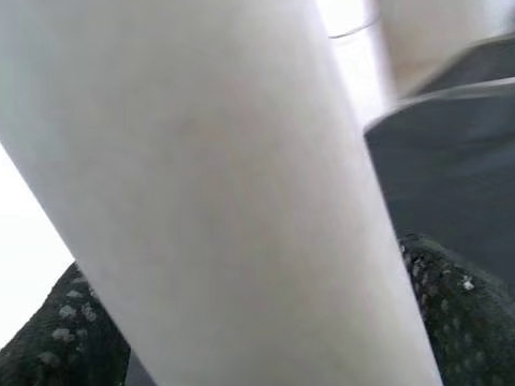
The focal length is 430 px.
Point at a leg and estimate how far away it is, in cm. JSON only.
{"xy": [205, 183], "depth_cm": 5.1}
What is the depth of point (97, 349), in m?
0.07
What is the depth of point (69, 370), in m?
0.06
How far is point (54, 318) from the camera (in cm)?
6.4
